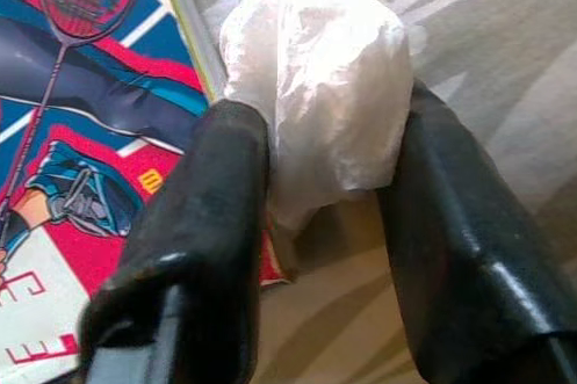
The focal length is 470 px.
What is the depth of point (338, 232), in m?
0.10
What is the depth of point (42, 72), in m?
0.12
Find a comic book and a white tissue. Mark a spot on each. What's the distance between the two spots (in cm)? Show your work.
Comic book: at (73, 95), depth ~ 12.0 cm
White tissue: at (316, 57), depth ~ 8.0 cm
Offset in the image plane ~ 6.1 cm
Depth offset = 12.0 - 8.0 = 4.0 cm
Total distance = sqrt(offset in the image plane**2 + depth offset**2) = sqrt(6.1**2 + 4.0**2) = 7.3 cm
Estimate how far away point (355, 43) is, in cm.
7.9
